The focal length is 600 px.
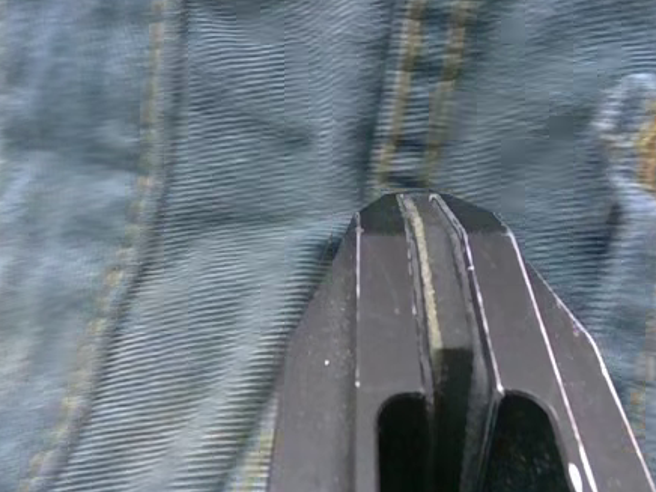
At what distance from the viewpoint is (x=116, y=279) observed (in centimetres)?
10.5

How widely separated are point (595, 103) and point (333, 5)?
4.5 centimetres

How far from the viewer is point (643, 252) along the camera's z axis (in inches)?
3.08

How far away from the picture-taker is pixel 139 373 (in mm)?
98

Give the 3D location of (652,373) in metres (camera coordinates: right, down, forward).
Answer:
(0.043, 0.017, 0.076)

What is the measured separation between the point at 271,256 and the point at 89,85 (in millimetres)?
47

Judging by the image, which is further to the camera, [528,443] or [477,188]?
[477,188]

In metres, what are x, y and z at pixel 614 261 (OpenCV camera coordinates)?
(0.040, 0.002, 0.080)

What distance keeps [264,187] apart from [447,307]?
0.048 metres

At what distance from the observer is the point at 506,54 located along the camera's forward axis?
0.091 m

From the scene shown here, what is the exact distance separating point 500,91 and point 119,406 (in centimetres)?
7.8

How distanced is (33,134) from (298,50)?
0.175 feet

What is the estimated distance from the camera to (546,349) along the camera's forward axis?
57mm

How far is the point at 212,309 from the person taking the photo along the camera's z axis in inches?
3.84

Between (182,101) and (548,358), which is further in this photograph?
(182,101)

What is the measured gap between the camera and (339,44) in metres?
0.098

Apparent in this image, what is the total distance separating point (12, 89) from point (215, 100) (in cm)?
4.2

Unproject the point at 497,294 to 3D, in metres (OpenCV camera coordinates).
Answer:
(0.018, 0.005, 0.062)

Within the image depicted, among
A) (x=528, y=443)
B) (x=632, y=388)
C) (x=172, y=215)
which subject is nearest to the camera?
(x=528, y=443)

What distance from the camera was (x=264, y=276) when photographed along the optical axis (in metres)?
0.097

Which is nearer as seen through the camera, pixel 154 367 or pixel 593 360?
pixel 593 360

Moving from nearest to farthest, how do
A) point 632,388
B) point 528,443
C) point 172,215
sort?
point 528,443, point 632,388, point 172,215

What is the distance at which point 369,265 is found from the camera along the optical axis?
6.6 centimetres
